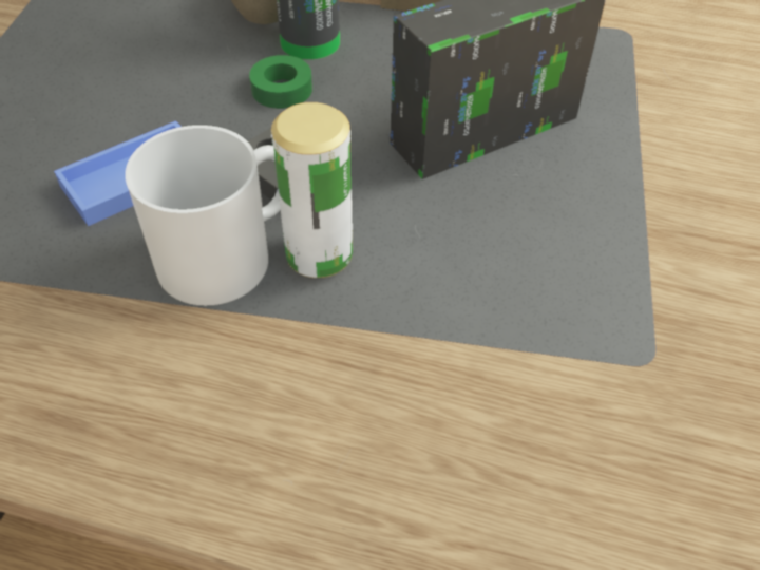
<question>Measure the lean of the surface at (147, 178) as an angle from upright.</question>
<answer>1 deg</answer>
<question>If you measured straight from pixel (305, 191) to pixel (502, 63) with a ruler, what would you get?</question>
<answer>22 cm</answer>
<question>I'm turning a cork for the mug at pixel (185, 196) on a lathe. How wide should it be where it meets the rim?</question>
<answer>9 cm</answer>
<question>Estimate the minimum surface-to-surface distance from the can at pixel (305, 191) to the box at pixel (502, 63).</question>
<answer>10 cm</answer>
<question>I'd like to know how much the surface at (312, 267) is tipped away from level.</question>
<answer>90 deg</answer>
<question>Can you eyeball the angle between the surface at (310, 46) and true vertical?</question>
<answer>1 deg</answer>
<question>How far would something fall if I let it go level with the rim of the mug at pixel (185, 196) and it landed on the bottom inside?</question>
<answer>9 cm</answer>
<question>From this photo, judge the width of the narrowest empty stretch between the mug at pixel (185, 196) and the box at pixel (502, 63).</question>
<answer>12 cm</answer>
